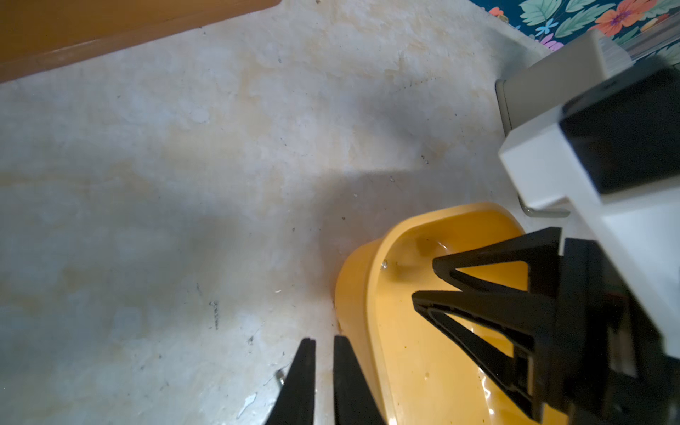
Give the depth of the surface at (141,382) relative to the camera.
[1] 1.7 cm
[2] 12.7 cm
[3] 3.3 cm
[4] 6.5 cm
[2] 12.7 cm
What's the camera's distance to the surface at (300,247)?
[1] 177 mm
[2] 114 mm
[1] 177 mm
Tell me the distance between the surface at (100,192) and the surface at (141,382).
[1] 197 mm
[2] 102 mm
[2] 102 mm
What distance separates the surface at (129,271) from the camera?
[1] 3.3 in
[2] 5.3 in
[2] 5.3 in
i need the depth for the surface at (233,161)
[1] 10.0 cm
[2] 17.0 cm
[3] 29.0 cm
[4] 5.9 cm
[2] 17.0 cm
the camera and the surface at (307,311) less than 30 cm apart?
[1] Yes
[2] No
[1] Yes
